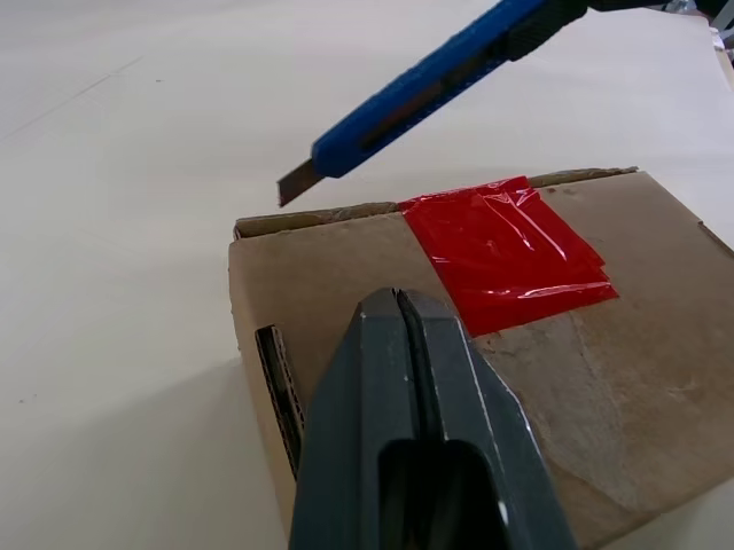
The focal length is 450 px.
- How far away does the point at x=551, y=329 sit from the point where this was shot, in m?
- 0.106 m
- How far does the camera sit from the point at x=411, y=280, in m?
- 0.112 m
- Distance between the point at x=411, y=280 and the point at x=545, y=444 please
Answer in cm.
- 4.7 cm
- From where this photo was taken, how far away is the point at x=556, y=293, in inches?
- 4.4 in
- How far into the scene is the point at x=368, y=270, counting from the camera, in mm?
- 112 mm
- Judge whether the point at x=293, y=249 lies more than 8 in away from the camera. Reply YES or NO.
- NO
